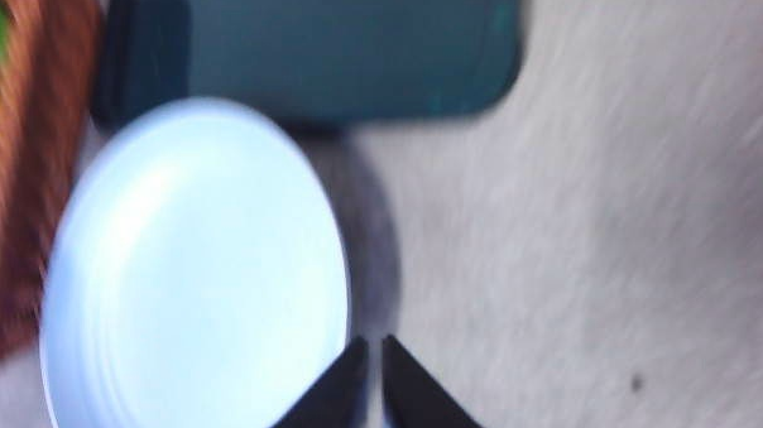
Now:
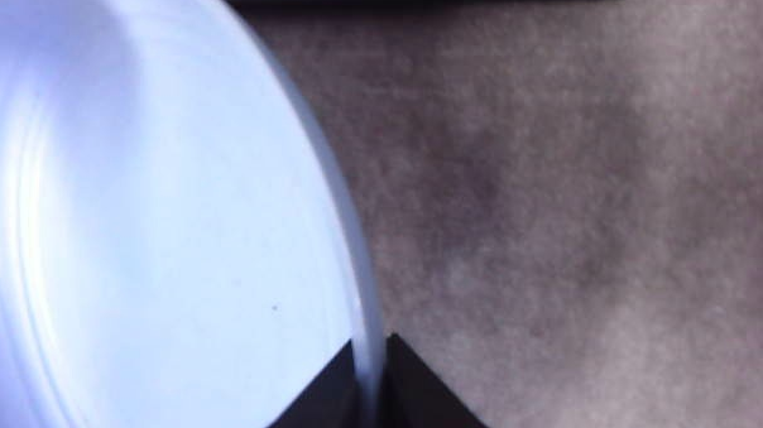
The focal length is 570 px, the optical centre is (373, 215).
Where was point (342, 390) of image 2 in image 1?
on the gripper
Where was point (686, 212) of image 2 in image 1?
[534, 276]
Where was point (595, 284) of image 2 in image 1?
[477, 338]
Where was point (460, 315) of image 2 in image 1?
hidden
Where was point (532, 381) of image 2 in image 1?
hidden
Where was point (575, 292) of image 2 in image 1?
[464, 346]
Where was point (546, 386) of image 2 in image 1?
hidden
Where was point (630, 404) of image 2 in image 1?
out of view
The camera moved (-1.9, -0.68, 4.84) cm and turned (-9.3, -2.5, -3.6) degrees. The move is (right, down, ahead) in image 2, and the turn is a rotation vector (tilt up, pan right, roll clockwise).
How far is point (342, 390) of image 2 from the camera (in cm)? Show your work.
In image 1: it moves with the camera, so can't triangulate
Depth ≈ 9.5 cm
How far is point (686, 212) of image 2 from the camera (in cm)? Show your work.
In image 1: (534, 276)
Lens distortion: small
With the camera's turn undone = (534, 276) rotated by (9.3, 2.5, 3.6) degrees = (559, 194)
Shift in x = 559 − 686 = -127 px
Pixels from centre = 559 − 373 = 186 px
Depth = (focal length × move right − pixels from centre × move ahead) / shift = (570 × (-1.9) − 186 × 4.84) / (-127) = (-1083 − 900.24) / (-127) = -1983.24 / (-127) = 15.6 cm
